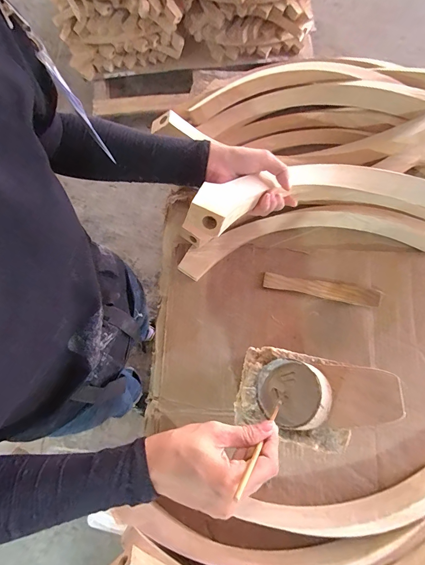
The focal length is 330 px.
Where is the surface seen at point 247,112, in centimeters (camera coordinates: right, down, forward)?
(6.6, -32.5, 61.7)

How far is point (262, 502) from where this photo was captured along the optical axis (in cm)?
53.1

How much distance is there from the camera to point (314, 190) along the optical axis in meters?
0.540

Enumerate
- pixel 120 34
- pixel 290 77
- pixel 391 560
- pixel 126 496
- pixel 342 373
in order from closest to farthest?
1. pixel 126 496
2. pixel 342 373
3. pixel 391 560
4. pixel 290 77
5. pixel 120 34

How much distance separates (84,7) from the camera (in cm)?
125.0

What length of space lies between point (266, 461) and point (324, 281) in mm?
393

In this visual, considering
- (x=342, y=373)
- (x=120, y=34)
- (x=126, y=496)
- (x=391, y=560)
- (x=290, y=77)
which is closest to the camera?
(x=126, y=496)

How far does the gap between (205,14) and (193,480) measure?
67.94 inches

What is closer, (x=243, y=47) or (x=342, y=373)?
(x=342, y=373)

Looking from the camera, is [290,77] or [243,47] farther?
[243,47]

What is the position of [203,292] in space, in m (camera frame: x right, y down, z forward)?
(-0.018, 0.019, 0.635)

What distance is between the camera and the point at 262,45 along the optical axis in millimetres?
1475

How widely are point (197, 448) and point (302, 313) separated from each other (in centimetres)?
37.4

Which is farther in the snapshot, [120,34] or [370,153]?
[120,34]

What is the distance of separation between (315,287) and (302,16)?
1.336 m

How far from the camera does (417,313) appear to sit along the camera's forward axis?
1.987ft

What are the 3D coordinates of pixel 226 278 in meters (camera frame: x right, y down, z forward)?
(0.027, -0.008, 0.634)

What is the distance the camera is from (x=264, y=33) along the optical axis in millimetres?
1427

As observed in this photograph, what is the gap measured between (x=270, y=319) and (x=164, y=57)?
1459 mm

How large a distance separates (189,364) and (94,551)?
1.082 metres

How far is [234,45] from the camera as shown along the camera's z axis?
4.858 ft

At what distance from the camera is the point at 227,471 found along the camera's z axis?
0.288 m

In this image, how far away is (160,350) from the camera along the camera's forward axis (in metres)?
0.611
